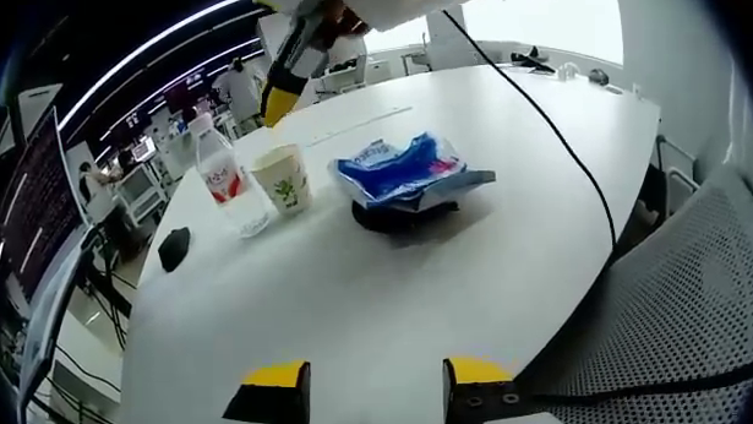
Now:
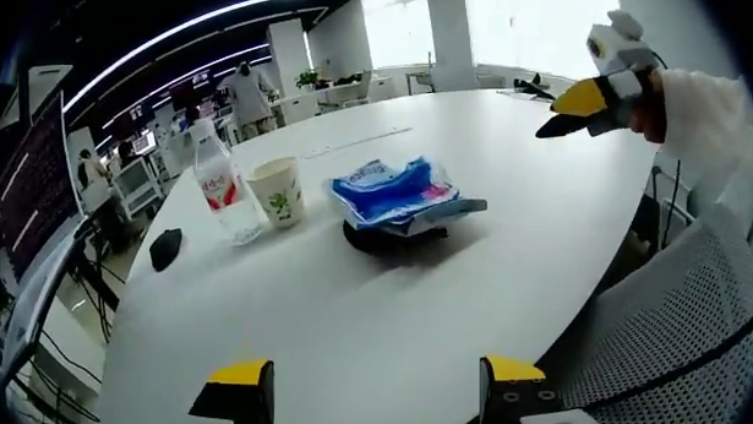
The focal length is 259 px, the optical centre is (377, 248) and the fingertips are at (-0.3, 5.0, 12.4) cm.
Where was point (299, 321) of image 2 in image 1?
[314, 308]
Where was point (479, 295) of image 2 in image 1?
[493, 268]
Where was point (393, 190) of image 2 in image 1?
[400, 167]
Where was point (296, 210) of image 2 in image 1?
[303, 196]
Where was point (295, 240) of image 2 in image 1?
[304, 227]
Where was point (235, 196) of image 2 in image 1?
[240, 188]
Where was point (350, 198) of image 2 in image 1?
[357, 177]
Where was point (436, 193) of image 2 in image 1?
[443, 167]
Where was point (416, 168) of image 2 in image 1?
[421, 144]
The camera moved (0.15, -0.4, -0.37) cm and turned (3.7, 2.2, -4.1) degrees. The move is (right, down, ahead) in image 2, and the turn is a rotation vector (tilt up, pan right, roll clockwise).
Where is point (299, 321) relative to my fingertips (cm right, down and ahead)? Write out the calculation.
In image 1: (314, 308)
Lens distortion: small
Without the rotation = (314, 308) rotated by (-3.7, -2.2, 4.1) degrees = (297, 321)
Disparity in x = 297 − 299 = -2 px, too small to triangulate
Estimated depth ≈ 21.8 cm
Right of the camera ≈ -7.0 cm
Down from the camera ≈ 6.5 cm
From the fingertips = (right, down, depth) − fingertips = (-7.0, 6.5, 21.8) − (-0.3, 5.0, 12.4) = (-6.7, 1.5, 9.4) cm
Between the fingers? no
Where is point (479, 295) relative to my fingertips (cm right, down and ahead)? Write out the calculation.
In image 1: (493, 268)
Lens distortion: small
Without the rotation = (493, 268) rotated by (-3.7, -2.2, 4.1) degrees = (480, 292)
Disparity in y = 292 − 295 = -3 px, too small to triangulate
Estimated depth ≈ 21.3 cm
Right of the camera ≈ 9.0 cm
Down from the camera ≈ 4.2 cm
From the fingertips = (right, down, depth) − fingertips = (9.0, 4.2, 21.3) − (-0.3, 5.0, 12.4) = (9.3, -0.8, 8.9) cm
Between the fingers? no
